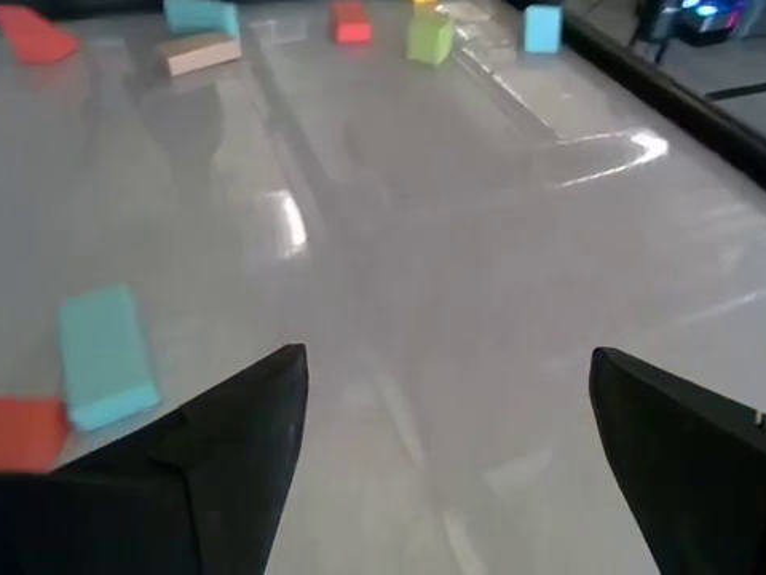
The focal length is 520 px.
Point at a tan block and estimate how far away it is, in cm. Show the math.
Pixel: (201, 50)
Opposite edges: (165, 60), (236, 41)
Size in pixels = sqrt((236 - 165)**2 + (60 - 41)**2) = 73 px
Actual size ~ 5.9 cm
Depth = focal length * actual size / size in pixels = 520 * 5.9 / 73 = 42.0 cm
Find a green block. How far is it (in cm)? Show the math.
Pixel: (433, 31)
Opposite edges: (409, 33), (451, 43)
Size in pixels = sqrt((451 - 409)**2 + (43 - 33)**2) = 43 px
Actual size ~ 3.6 cm
Depth = focal length * actual size / size in pixels = 520 * 3.6 / 43 = 43.5 cm
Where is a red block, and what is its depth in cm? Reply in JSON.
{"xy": [42, 45], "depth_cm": 40.8}
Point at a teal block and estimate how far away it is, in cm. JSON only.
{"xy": [109, 380], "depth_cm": 20.4}
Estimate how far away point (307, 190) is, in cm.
31.4
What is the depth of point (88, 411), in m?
0.20
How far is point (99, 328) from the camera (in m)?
0.22
